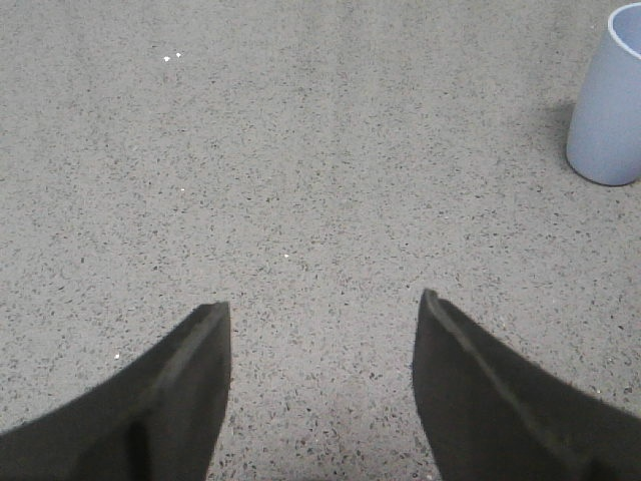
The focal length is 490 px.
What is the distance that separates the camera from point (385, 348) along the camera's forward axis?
284 mm

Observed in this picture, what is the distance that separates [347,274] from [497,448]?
9.30 inches

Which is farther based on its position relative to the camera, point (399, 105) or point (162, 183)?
point (399, 105)

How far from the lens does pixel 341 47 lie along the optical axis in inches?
18.54

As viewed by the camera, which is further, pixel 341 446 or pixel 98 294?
pixel 98 294

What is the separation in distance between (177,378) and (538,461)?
2.23 inches

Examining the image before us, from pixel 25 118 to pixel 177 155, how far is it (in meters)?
0.140

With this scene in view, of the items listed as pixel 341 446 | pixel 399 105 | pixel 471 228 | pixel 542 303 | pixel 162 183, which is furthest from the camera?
pixel 399 105

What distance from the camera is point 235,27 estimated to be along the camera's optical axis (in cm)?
49.3

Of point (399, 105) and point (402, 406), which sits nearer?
point (402, 406)

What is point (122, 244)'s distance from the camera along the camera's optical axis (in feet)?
1.084

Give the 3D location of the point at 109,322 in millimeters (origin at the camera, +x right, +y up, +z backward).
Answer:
(-126, -62, -295)

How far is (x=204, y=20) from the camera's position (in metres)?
0.501

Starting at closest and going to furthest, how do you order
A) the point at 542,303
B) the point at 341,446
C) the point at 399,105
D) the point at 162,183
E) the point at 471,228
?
the point at 341,446 → the point at 542,303 → the point at 471,228 → the point at 162,183 → the point at 399,105

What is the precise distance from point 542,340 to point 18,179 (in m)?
0.375

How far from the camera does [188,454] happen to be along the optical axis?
8.9cm

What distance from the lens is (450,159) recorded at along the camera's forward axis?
1.238ft

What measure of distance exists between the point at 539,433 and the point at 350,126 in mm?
350

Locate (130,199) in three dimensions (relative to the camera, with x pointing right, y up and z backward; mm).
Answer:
(-137, 13, -355)

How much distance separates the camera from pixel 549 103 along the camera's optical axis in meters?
0.417

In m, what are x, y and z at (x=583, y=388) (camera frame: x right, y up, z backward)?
(0.143, -0.093, -0.270)

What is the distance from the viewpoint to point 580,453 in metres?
0.061

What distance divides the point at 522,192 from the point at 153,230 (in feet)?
0.858
